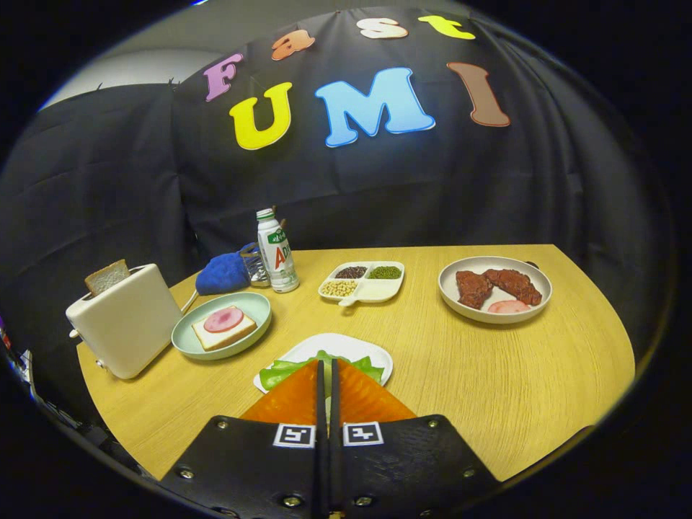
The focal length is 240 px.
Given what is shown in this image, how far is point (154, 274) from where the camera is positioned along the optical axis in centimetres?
33.3

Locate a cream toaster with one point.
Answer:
(125,329)

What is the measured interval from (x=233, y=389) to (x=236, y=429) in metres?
0.244

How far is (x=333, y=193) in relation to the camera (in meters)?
0.766

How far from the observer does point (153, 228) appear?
2.923 ft

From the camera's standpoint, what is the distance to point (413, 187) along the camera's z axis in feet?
2.206

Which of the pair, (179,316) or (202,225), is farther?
(202,225)

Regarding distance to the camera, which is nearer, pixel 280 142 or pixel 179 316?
pixel 179 316

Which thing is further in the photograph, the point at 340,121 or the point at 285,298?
the point at 340,121

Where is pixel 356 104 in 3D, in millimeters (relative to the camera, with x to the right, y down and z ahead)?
(45, -587, 615)

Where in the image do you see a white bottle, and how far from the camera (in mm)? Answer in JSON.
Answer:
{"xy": [277, 252], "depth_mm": 485}

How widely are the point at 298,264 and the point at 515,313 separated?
57.4cm

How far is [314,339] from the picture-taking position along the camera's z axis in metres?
0.325

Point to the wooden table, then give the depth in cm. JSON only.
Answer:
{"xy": [512, 382], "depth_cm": 17.4}

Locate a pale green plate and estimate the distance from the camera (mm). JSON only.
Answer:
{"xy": [187, 339], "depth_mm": 336}

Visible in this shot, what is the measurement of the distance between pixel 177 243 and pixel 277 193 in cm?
69.6

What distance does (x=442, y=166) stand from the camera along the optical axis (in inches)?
24.28

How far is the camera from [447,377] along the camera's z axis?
8.47 inches

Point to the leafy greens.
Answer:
(282, 374)

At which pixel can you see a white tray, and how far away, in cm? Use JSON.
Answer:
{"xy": [362, 350], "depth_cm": 28.8}

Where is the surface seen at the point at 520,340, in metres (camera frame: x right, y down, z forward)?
(0.235, 0.119, 0.231)

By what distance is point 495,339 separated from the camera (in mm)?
252

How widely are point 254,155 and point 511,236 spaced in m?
0.993
